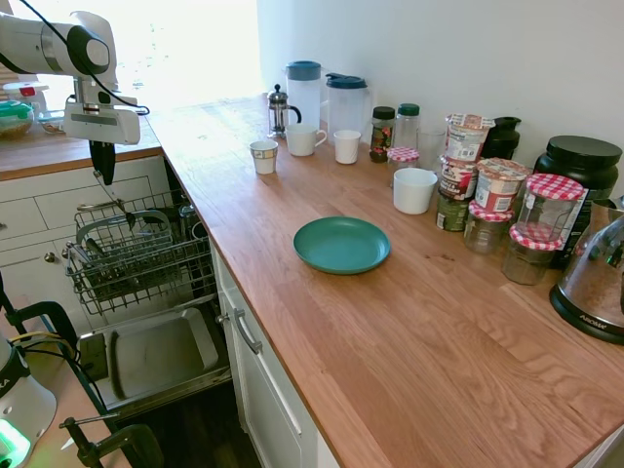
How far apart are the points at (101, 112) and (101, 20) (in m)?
0.18
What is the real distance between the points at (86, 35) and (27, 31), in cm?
9.5
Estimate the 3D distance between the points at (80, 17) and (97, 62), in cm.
10.0
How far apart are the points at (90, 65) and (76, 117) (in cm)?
18.3
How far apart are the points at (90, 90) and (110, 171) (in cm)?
17.9
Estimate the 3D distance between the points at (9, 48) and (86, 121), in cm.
18.6
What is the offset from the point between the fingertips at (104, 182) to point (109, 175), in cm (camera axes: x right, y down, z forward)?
1.6, -1.7, -0.9
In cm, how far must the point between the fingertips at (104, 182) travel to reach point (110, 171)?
3.4
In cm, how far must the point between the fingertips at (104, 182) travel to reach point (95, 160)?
5.4
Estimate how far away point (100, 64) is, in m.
0.75
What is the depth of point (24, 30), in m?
0.68
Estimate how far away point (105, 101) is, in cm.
78.5
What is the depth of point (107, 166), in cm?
86.8
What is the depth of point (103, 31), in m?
0.78
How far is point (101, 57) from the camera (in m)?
0.75
